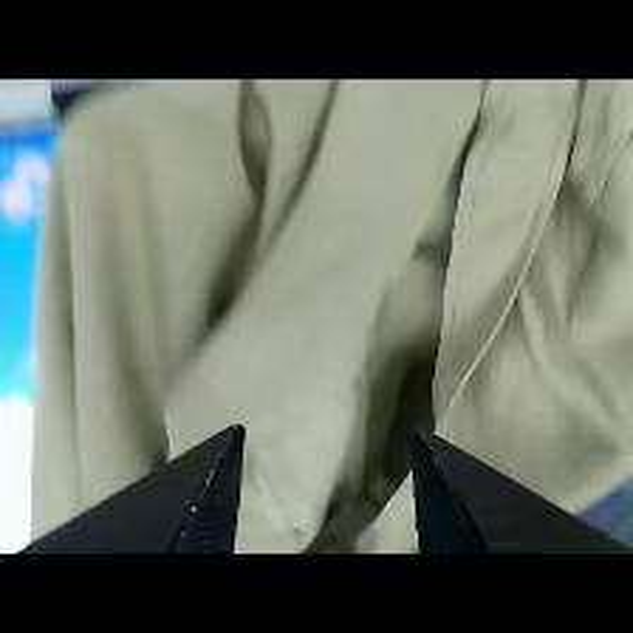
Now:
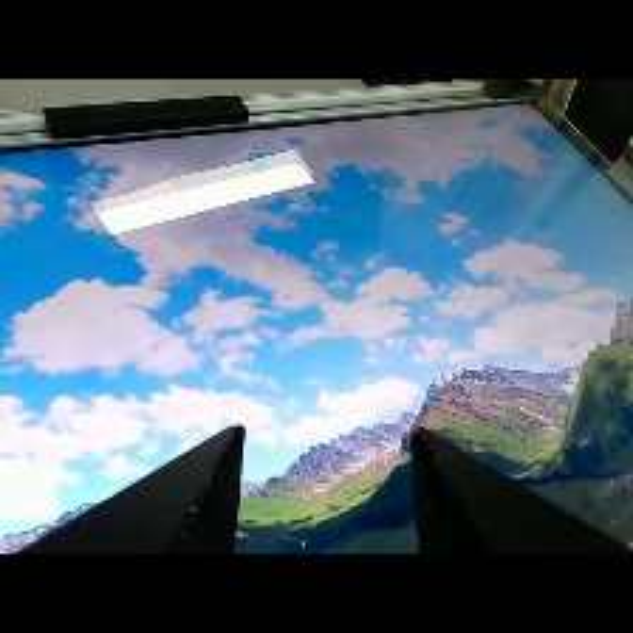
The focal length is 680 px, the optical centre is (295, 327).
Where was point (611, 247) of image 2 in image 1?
out of view
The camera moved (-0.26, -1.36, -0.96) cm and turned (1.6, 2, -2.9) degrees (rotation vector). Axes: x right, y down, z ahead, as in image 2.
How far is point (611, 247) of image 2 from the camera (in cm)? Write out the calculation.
In image 1: out of view, so can't triangulate
Depth ≈ 100.1 cm
